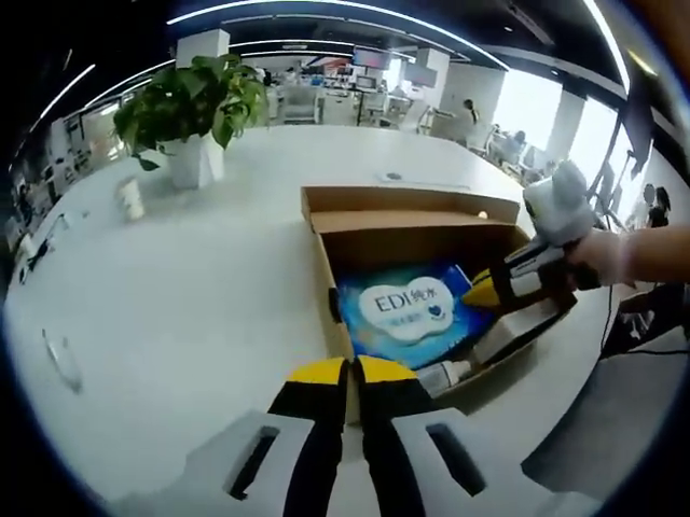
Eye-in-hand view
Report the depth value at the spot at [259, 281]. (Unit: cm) approx. 26.1cm
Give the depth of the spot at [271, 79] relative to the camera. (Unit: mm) approx. 4163mm
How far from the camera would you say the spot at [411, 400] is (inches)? approx. 2.7in
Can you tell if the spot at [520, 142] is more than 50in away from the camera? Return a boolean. true
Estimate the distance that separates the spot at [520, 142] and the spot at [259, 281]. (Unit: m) approx. 4.808m
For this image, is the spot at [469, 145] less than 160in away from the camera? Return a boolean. true
